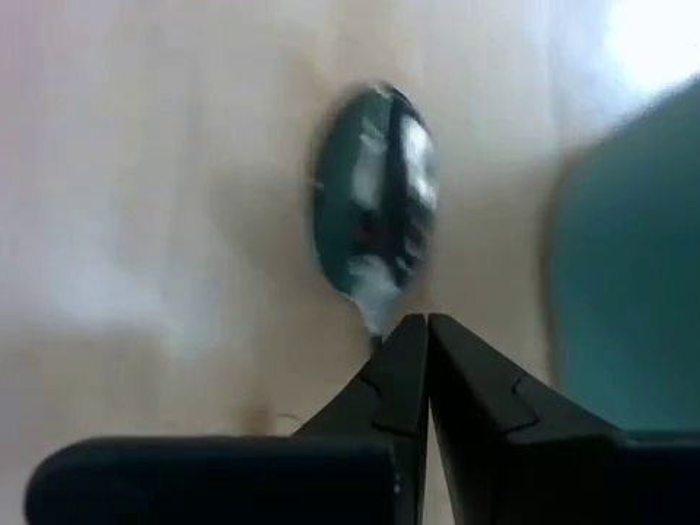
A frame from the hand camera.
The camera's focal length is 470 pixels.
The shiny metal spoon @ (375, 197) is it farther from camera than the point at (512, 79)? (Y/N) N
Depth estimate for the point at (108, 45), please. I need it in inches. A rough figure will do. 5 in
Quick check: how far is the shiny metal spoon @ (375, 197) from the point at (298, 218)? I need it in inches. A rough figure will do. 1 in
